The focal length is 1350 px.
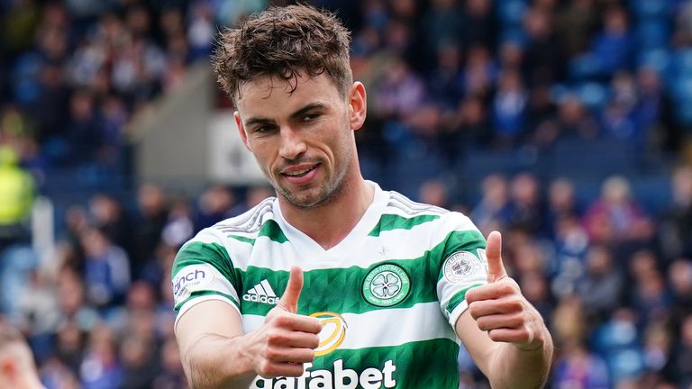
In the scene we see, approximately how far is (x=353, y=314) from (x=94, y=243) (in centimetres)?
1262

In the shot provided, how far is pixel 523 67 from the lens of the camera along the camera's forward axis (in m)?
16.4

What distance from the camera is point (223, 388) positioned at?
367 centimetres

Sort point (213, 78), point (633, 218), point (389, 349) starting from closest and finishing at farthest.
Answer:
point (389, 349)
point (633, 218)
point (213, 78)

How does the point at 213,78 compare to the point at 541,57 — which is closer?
the point at 541,57

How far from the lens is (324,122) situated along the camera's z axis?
4004mm

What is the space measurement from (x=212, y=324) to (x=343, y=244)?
20.6 inches

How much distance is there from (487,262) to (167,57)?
1758 centimetres

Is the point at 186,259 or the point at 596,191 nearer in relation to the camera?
the point at 186,259

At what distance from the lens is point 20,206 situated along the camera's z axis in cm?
1811

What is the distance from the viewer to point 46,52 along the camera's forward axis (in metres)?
21.3

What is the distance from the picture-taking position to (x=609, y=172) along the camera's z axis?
14.6 m

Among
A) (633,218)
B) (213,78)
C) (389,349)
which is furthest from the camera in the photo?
(213,78)

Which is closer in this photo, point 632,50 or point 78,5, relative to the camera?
point 632,50

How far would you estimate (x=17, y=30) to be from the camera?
22.1 meters

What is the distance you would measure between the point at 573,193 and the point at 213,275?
418 inches

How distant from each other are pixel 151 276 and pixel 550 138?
4.95 meters

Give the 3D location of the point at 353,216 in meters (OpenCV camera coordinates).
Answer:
(0.02, 0.07, 4.27)

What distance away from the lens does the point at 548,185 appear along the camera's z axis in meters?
14.5

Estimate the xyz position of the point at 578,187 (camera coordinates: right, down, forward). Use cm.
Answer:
(250, -7, 1448)

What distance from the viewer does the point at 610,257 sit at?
12539mm

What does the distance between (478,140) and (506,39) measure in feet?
6.53

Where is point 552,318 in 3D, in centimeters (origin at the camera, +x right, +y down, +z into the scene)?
(187, 112, 1220)
